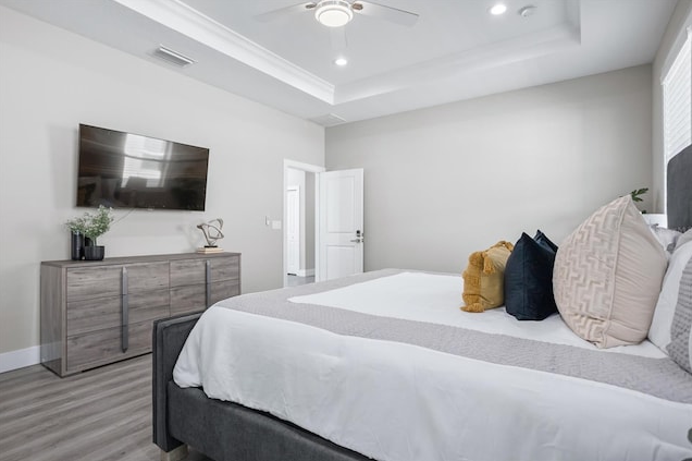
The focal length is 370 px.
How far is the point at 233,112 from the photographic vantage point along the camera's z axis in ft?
15.0

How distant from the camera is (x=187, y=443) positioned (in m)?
1.55

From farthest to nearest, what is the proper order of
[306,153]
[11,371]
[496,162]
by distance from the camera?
1. [306,153]
2. [496,162]
3. [11,371]

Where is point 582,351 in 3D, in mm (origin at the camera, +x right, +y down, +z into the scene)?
(680, 347, 1058)

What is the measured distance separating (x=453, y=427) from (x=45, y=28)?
13.2 feet

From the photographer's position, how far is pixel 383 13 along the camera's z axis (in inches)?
102

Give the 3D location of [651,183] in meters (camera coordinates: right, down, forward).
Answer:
(3.10, -0.48, 3.75)

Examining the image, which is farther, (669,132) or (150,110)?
(150,110)

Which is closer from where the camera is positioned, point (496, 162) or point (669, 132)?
point (669, 132)

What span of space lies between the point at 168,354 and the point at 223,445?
0.46 m

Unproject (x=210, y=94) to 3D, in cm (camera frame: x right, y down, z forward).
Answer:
(-158, -158, 428)

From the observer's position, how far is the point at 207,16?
10.5 feet

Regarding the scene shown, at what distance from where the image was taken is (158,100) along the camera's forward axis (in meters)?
3.80

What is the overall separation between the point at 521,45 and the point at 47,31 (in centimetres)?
424

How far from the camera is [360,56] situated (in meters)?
3.96

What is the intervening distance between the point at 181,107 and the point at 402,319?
3.67 meters

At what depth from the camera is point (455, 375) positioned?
992mm

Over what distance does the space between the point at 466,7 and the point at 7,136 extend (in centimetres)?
381

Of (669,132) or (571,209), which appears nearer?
(669,132)

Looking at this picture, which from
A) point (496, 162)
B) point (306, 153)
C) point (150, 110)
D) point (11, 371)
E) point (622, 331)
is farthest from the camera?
point (306, 153)

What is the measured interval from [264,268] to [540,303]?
4036mm

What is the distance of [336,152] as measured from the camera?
5.94 meters

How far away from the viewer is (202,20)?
3229 millimetres
